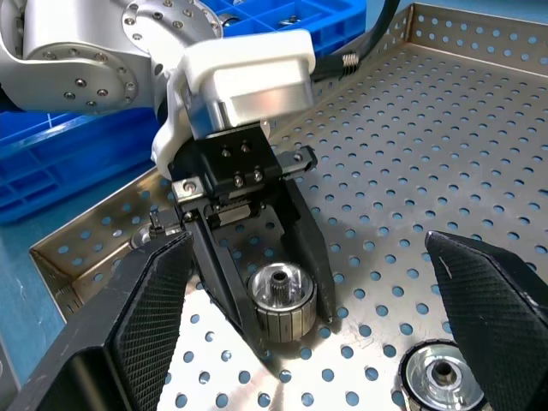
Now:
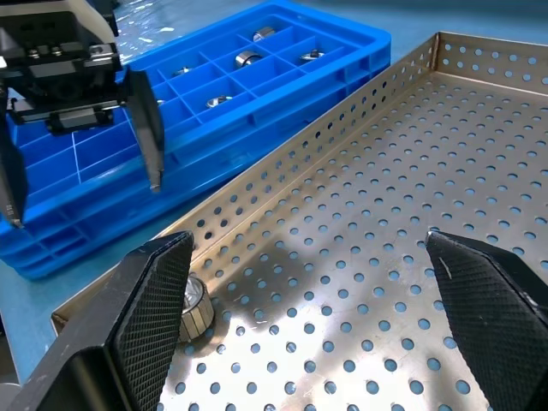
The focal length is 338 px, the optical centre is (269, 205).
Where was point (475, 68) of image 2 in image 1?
[445, 40]
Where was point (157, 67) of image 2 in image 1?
hidden
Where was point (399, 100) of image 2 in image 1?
[374, 67]
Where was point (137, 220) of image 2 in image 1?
[112, 169]
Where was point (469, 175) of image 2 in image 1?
[435, 134]
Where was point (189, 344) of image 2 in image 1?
hidden
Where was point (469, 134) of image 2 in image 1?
[437, 100]
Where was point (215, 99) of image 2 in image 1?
hidden
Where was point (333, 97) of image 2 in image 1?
hidden
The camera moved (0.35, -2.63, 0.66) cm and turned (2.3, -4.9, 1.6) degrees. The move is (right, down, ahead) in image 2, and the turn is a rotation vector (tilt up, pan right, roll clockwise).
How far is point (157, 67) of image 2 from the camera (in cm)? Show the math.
Match in image 1: hidden, so can't triangulate
Estimated depth: about 40.2 cm
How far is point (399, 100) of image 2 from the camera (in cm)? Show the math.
Match in image 1: (374, 67)
Lens distortion: small
With the camera's turn undone = (374, 67) rotated by (-2.3, 4.9, -1.6) degrees = (401, 75)
Parallax in y = 75 - 100 = -25 px
Pixels from centre = 75 - 205 = -130 px
Depth = (focal length * move down - pixels from centre * move ahead) / parallax = (338 * (-2.63) - (-130) * 0.66) / (-25) = (-888.94 - (-85.8)) / (-25) = -803.14 / (-25) = 32.1 cm
